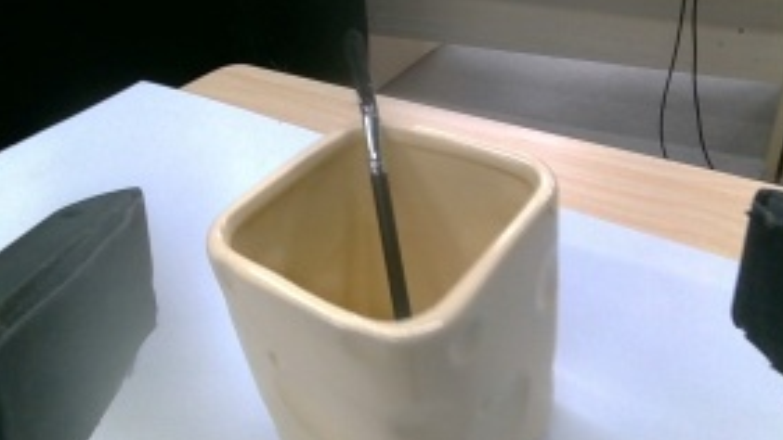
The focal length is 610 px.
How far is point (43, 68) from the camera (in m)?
1.03
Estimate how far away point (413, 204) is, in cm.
21.7
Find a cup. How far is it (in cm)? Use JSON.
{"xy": [411, 399], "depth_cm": 13.9}
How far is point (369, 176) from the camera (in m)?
0.21
